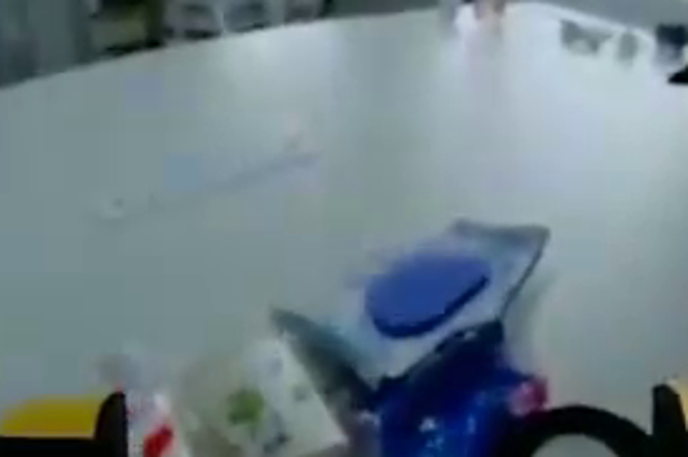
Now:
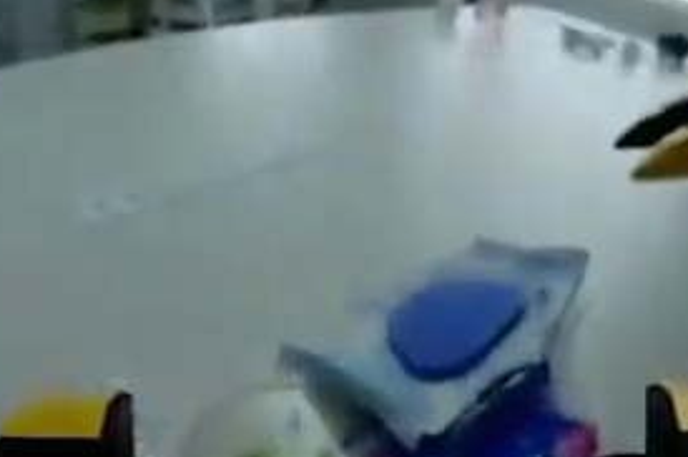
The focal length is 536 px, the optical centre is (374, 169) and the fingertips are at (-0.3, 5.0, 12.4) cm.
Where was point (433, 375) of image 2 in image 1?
[400, 332]
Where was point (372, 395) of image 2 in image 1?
[347, 348]
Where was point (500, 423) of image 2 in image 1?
[457, 373]
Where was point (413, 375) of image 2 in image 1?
[383, 332]
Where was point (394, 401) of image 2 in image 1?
[364, 352]
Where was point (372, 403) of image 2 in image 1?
[347, 355]
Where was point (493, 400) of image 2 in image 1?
[448, 352]
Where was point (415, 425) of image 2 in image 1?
[378, 370]
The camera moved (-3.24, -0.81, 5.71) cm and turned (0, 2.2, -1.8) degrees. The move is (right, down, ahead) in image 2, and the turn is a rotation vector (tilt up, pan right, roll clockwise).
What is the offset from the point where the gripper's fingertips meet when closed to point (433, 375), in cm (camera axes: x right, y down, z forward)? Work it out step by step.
In image 1: (400, 332)
Lens distortion: small
Corrected for the turn = (400, 332) rotated by (0, -2.2, 1.8) degrees = (374, 332)
Parallax in x = 374 - 433 = -59 px
Pixels from centre = 374 - 374 = 0 px
Depth = (focal length * move right - pixels from centre * move ahead) / parallax = (536 * (-3.24) - 0 * 5.71) / (-59) = (-1736.64 - 0) / (-59) = -1736.64 / (-59) = 29.4 cm
Right of the camera ~ 3.4 cm
Down from the camera ~ 12.0 cm
Offset = (right, down, depth) - fingertips = (3.4, 12.0, 29.4) - (-0.3, 5.0, 12.4) = (3.7, 7.0, 17.0) cm
Between the fingers? no
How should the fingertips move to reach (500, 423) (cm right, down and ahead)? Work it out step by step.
In image 1: (457, 373)
Lens distortion: too large to triangulate
Estimated depth ~ 26.2 cm
Right of the camera ~ 6.9 cm
Down from the camera ~ 13.7 cm
Offset = (right, down, depth) - fingertips = (6.9, 13.7, 26.2) - (-0.3, 5.0, 12.4) = (7.2, 8.7, 13.8) cm
Between the fingers? no
